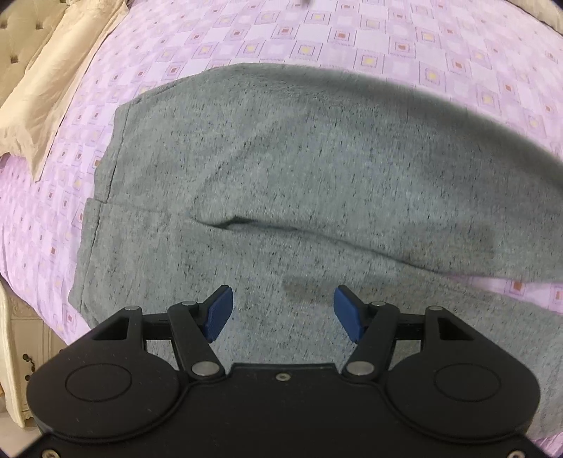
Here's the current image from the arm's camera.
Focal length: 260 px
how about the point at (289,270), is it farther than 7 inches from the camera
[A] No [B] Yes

B

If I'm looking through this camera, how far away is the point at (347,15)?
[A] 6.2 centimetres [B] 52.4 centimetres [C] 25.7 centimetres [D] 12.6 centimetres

C

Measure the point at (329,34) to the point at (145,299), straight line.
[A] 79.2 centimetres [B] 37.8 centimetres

B

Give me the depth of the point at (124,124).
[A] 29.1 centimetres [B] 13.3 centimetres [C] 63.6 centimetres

A

